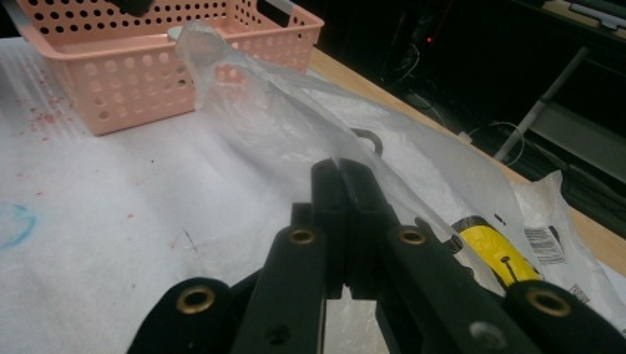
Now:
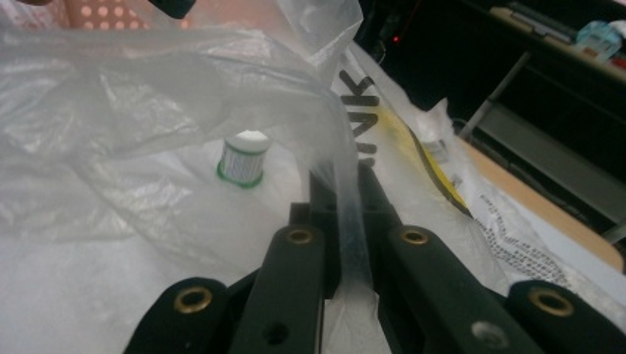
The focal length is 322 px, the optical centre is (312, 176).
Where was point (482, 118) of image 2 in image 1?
[534, 120]
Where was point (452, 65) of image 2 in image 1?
[495, 64]
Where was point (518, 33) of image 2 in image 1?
[583, 30]
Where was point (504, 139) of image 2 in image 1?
[562, 142]
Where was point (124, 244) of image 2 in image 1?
out of view
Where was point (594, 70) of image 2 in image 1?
out of view
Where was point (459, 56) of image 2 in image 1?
[503, 54]
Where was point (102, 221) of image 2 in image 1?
out of view
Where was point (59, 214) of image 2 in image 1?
out of view
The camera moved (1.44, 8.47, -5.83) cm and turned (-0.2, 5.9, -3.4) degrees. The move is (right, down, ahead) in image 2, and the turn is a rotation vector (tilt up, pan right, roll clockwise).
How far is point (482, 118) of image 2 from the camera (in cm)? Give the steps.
Same point in image 1: (534, 120)
Lens distortion: small
With the camera's turn undone = (534, 120) rotated by (0.2, -5.9, 3.4) degrees = (491, 134)
Shift in y = 134 - 118 = 16 px
Pixels from centre = 134 - 176 = -42 px
Depth = (focal length · move down - pixels from centre · move ahead) / shift = (322 · 8.47 - (-42) · (-5.83)) / 16 = (2727.34 - 244.86) / 16 = 2482.48 / 16 = 155.2 cm
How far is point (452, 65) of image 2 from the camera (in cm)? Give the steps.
Same point in image 1: (495, 64)
Lens distortion: small
With the camera's turn undone = (495, 64) rotated by (0.2, -5.9, 3.4) degrees = (459, 78)
Shift in y = 78 - 65 = 13 px
Pixels from centre = 78 - 176 = -98 px
Depth = (focal length · move down - pixels from centre · move ahead) / shift = (322 · 8.47 - (-98) · (-5.83)) / 13 = (2727.34 - 571.34) / 13 = 2156 / 13 = 165.8 cm
